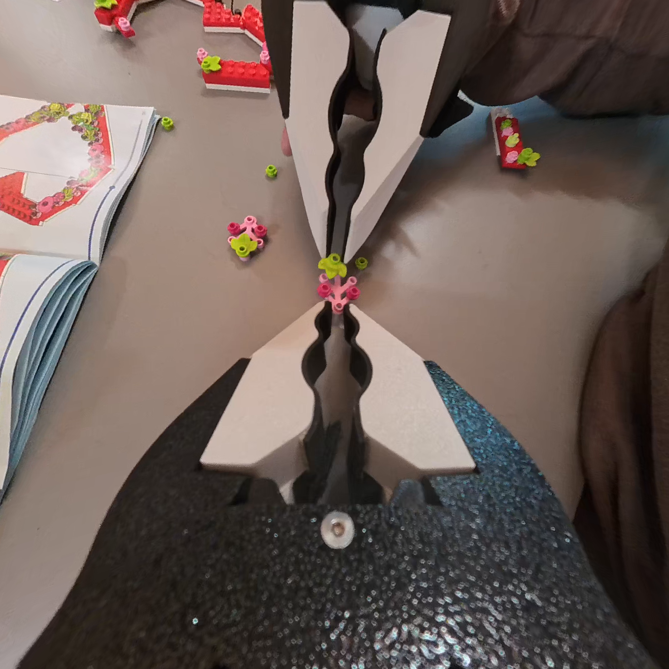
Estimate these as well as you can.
Query: Can you tell me whether the spot at pixel column 112, row 273 or the spot at pixel column 663, row 322 is closer to the camera?
Result: the spot at pixel column 663, row 322
Query: Can you tell me whether the spot at pixel column 402, row 34 or the spot at pixel column 61, row 177 is closer to the camera?
Result: the spot at pixel column 402, row 34
Query: Can you tell me whether the spot at pixel column 618, row 143 or the spot at pixel column 137, row 374 is closer to the camera?
Result: the spot at pixel column 137, row 374
Query: Estimate the distance between the camera and the spot at pixel column 11, row 155.
Result: 6.9 inches
